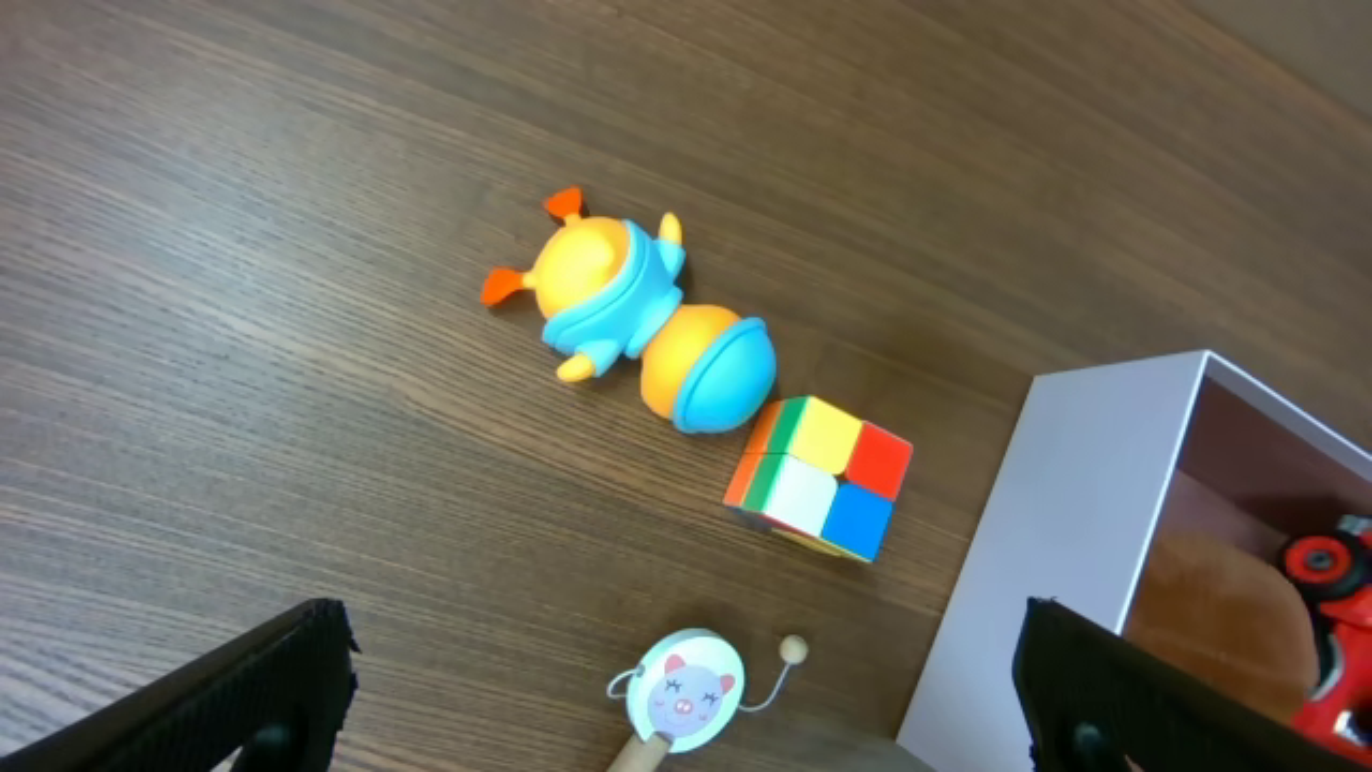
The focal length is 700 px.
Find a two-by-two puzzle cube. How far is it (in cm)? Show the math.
Pixel: (822, 468)
Endpoints: (795, 538), (848, 414)
Span in the image = √((848 − 795)² + (538 − 414)²) = 135 px
Physical span ≈ 5.2 cm
Depth = focal length × physical span ÷ span in the image = 700 × 5.2 ÷ 135 = 27.0 cm
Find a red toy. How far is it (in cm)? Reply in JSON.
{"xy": [1325, 558], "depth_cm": 32.8}
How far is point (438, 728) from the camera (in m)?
0.267
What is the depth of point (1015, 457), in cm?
33.8
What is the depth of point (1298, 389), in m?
0.401
